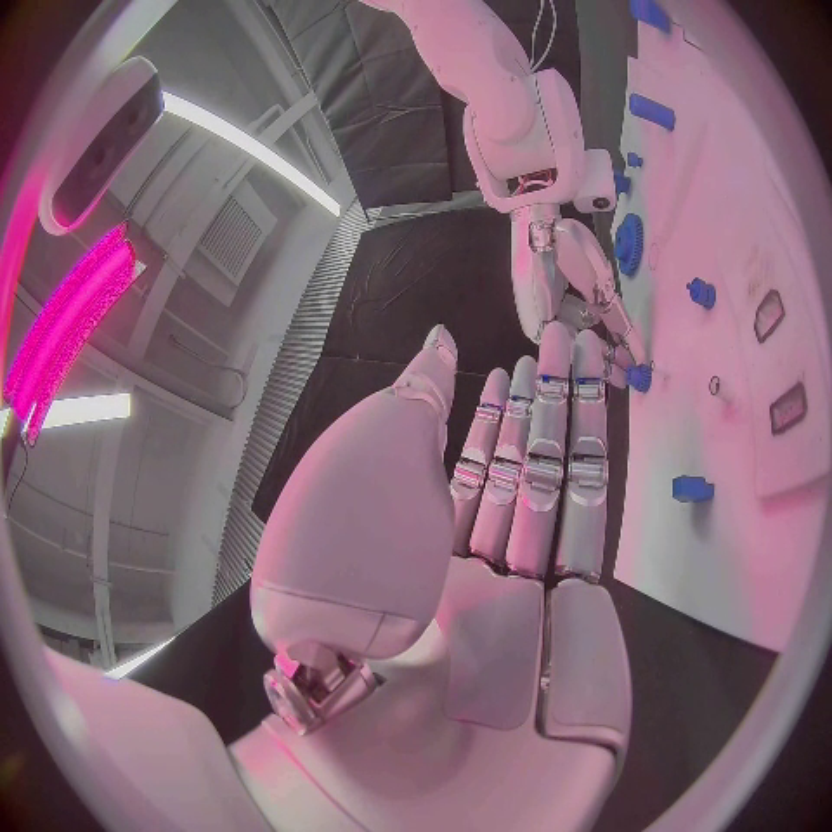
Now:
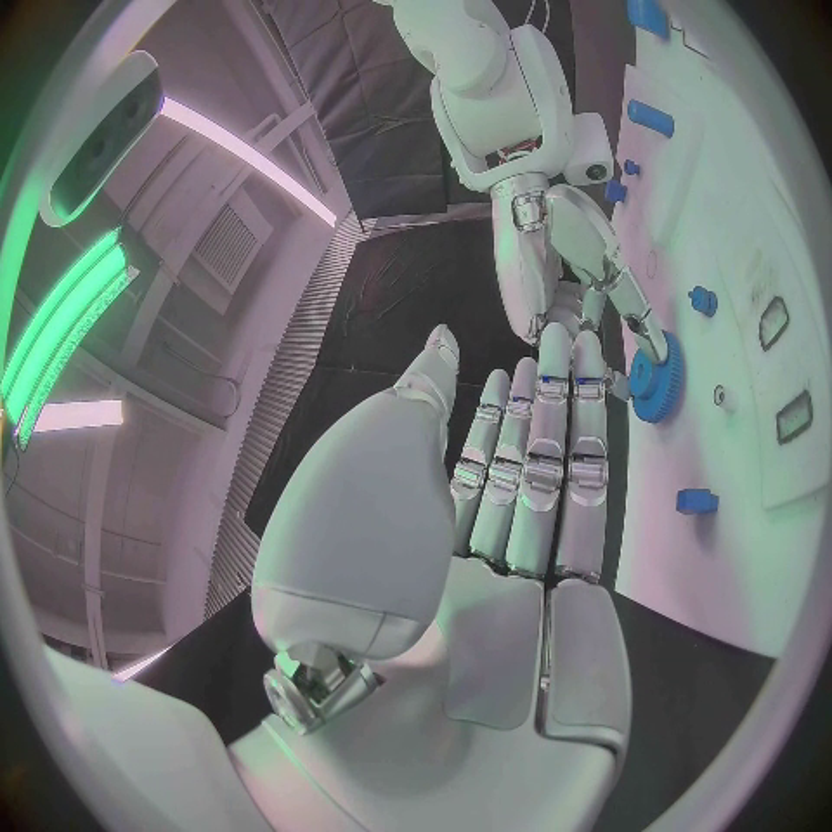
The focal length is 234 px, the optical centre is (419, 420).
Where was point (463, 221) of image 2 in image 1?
[469, 209]
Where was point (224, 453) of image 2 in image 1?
[231, 443]
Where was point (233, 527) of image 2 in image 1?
[240, 516]
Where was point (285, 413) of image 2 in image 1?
[291, 402]
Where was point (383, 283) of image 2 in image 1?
[388, 272]
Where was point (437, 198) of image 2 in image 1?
[442, 186]
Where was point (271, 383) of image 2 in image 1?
[276, 373]
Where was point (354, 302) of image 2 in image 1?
[359, 292]
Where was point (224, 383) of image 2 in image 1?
[231, 374]
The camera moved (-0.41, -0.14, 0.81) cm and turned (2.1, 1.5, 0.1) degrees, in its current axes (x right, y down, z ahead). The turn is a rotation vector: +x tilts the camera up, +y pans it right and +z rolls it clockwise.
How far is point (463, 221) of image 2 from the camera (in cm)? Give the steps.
In image 1: (469, 209)
Lens distortion: too large to triangulate
Depth by eye ≈ 107.5 cm
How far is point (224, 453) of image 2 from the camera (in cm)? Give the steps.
In image 1: (231, 443)
Lens distortion: too large to triangulate
Depth by eye ≈ 140.7 cm
